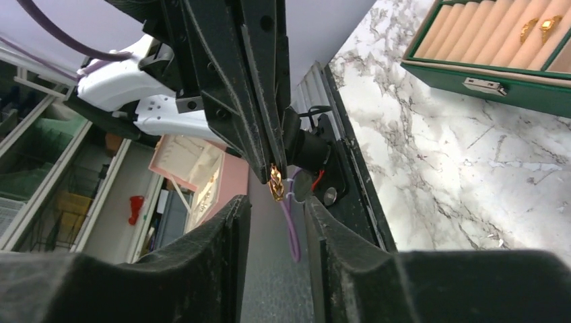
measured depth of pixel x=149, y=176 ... 249.1 centimeters
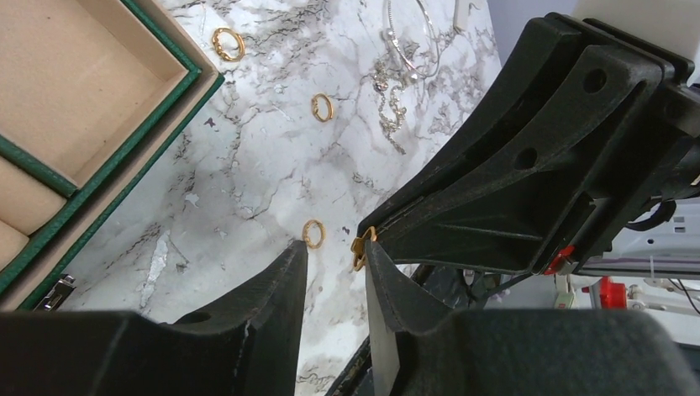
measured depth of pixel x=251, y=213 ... 23.4 centimeters
